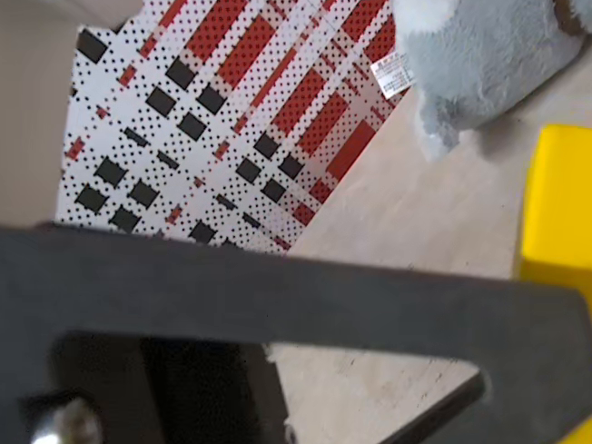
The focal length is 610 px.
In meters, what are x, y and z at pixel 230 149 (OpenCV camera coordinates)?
(-0.058, -0.064, 0.668)

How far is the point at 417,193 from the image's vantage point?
0.544m

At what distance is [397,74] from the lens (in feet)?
1.560

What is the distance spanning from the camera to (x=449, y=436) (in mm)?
73

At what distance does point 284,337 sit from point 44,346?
26 mm

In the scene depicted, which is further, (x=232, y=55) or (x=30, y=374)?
(x=232, y=55)

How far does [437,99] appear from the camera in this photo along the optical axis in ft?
1.533

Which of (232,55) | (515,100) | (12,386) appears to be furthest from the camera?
(232,55)

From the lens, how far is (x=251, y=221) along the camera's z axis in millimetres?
699

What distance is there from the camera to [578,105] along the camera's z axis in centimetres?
44.1

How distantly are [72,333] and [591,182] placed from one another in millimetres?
69

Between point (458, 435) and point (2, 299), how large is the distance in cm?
5.5

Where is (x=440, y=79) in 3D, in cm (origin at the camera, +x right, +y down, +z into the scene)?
(11.0, -9.7, 46.0)

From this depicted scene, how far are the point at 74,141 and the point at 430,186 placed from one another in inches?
12.75

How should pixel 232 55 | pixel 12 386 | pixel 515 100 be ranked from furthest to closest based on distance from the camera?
pixel 232 55
pixel 515 100
pixel 12 386

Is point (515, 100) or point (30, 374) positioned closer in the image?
point (30, 374)

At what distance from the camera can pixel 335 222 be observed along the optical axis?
24.60 inches

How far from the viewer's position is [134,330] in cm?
7.7

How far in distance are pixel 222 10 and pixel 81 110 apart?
15.1 cm

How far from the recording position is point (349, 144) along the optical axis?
2.314 ft

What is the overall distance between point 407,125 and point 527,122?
157mm

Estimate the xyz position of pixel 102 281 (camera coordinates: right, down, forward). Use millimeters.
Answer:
(-21, 7, 77)
